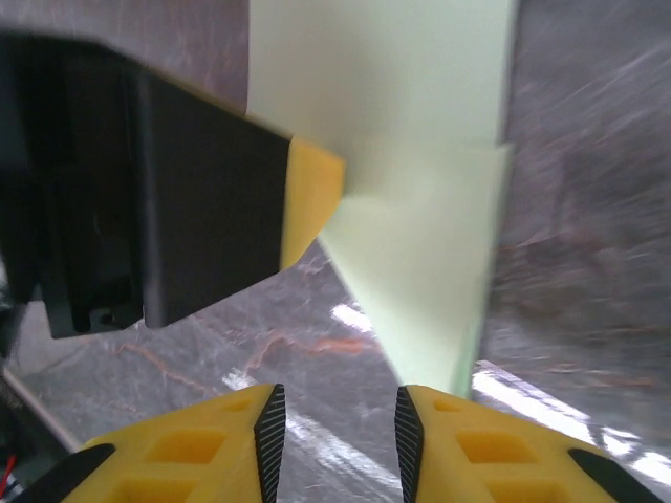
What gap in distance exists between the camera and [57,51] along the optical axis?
7.7 centimetres

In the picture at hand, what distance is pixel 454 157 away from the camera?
0.391ft

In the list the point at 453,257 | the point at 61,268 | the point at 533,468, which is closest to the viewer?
the point at 533,468

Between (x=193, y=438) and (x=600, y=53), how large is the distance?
0.122m

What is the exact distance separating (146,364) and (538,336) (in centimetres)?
20.1

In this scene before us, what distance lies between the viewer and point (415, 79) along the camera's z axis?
122 mm

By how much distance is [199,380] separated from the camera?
0.660ft

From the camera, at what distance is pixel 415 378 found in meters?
0.137

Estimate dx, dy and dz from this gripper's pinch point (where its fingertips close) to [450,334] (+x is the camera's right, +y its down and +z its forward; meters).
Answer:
(0.034, -0.008, 0.035)

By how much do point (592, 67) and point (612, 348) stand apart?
0.071 metres

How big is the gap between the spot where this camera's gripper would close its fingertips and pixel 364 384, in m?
0.058

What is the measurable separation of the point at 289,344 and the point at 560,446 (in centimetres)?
11.6

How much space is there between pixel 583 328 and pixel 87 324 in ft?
0.412

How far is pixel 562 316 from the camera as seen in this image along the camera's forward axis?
0.110m

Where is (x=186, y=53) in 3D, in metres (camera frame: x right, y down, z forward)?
(-0.065, -0.082, 0.172)

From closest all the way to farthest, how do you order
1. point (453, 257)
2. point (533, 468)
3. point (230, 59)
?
point (533, 468)
point (453, 257)
point (230, 59)

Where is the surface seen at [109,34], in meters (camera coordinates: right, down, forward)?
(-0.113, -0.105, 0.199)

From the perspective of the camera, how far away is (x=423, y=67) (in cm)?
12.0

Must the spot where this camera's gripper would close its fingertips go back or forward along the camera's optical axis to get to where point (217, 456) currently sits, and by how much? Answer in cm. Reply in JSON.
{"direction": "back", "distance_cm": 3.2}

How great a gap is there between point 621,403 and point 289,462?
0.423ft

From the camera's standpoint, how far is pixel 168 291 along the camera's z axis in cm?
9.6

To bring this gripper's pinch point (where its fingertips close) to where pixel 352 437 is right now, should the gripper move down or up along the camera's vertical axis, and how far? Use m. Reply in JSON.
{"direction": "down", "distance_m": 0.037}

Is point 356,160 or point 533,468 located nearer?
point 533,468

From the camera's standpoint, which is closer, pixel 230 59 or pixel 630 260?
pixel 630 260

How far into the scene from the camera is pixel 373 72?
12.9 centimetres

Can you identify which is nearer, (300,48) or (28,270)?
(28,270)

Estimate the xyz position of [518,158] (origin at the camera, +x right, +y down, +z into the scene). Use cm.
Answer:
(4.8, -2.4, 11.0)
